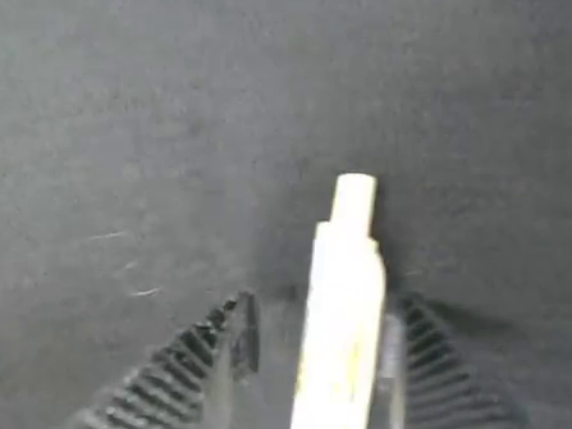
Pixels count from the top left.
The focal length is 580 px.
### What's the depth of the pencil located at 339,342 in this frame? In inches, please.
5 inches from the camera.

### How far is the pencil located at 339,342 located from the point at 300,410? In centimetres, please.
2 centimetres

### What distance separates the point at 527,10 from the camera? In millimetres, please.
Somewhere near 103 millimetres.

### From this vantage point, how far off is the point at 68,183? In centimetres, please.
That's 14 centimetres.

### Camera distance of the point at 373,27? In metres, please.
0.11 metres, roughly.

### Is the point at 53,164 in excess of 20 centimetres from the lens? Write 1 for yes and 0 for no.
0

